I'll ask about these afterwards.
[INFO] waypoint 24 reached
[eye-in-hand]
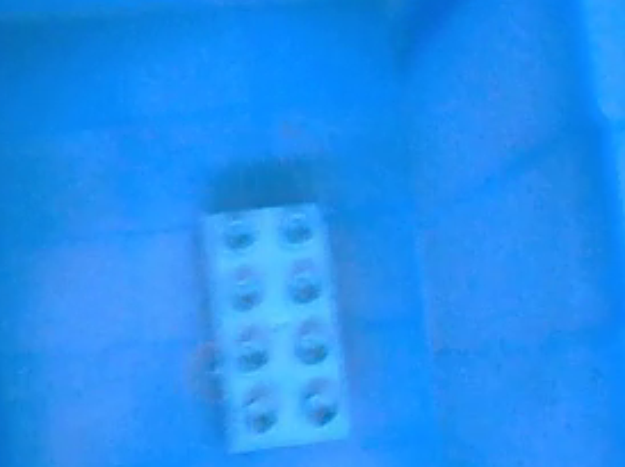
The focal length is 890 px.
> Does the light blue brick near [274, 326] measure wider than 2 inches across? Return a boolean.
False
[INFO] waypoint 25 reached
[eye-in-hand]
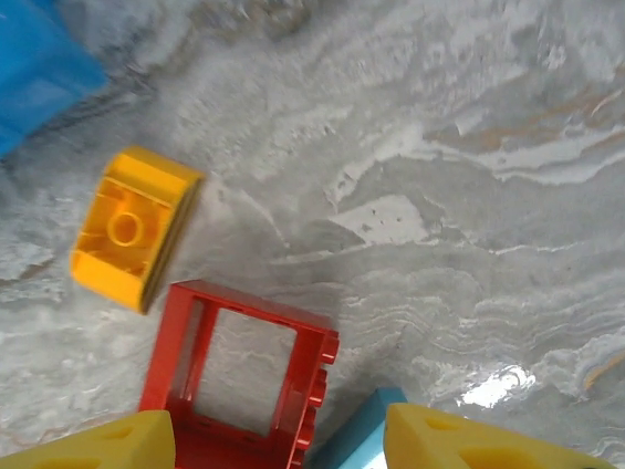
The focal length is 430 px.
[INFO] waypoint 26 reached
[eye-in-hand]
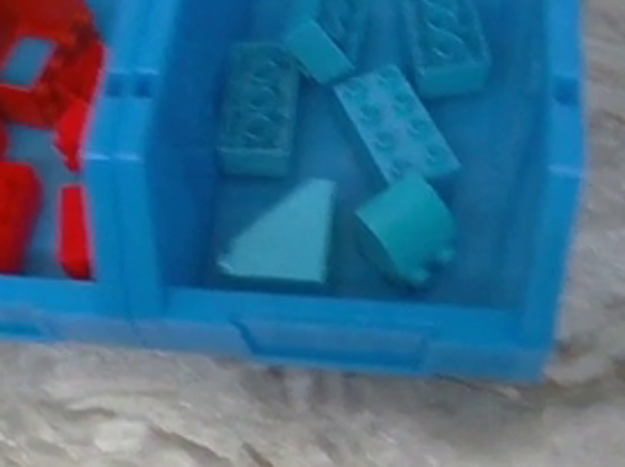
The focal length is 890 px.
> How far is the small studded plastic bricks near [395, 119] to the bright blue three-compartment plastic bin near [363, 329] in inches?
4.8 inches.
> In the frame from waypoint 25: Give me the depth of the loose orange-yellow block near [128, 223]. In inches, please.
6.5 inches.
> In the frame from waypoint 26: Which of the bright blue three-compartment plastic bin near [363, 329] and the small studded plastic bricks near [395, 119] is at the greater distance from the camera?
The small studded plastic bricks.
